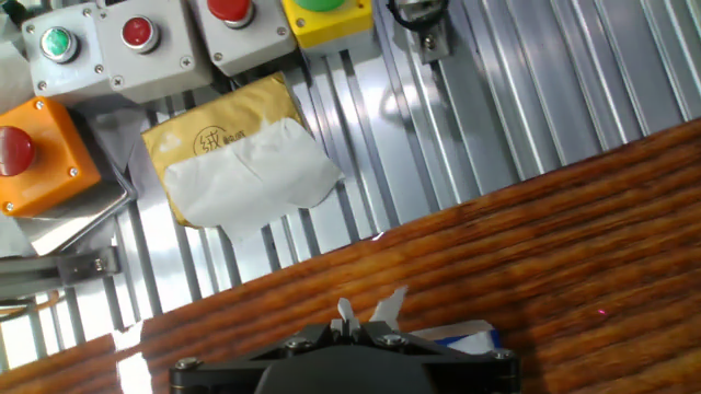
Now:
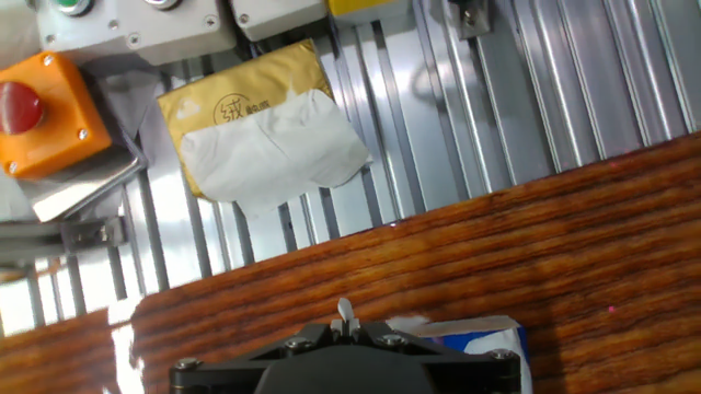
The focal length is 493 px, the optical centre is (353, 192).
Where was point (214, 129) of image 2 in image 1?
[194, 160]
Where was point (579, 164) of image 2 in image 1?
[541, 173]
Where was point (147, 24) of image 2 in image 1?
[129, 67]
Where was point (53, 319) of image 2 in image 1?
[54, 349]
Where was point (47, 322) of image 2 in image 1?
[49, 352]
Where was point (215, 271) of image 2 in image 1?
[204, 295]
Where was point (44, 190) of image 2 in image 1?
[41, 227]
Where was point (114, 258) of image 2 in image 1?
[109, 288]
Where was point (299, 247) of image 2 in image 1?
[283, 267]
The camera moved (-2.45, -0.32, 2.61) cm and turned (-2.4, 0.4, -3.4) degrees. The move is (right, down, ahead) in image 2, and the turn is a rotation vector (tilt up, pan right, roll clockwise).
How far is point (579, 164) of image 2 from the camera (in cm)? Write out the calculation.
Same point in image 1: (541, 173)
Lens distortion: small
Without the rotation = (541, 173) rotated by (2.4, -0.4, 3.4) degrees = (539, 163)
Shift in x = 539 - 579 = -40 px
Pixels from centre = 539 - 353 = 186 px
Depth = (focal length * move right - pixels from centre * move ahead) / shift = (493 * (-2.45) - 186 * 2.61) / (-40) = (-1207.85 - 485.46) / (-40) = -1693.31 / (-40) = 42.3 cm
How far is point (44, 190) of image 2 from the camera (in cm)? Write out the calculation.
Same point in image 1: (41, 227)
Lens distortion: small
Without the rotation = (41, 227) rotated by (2.4, -0.4, 3.4) degrees = (36, 188)
Shift in x = 36 - 44 = -8 px, too small to triangulate
Depth by eye ≈ 43.6 cm
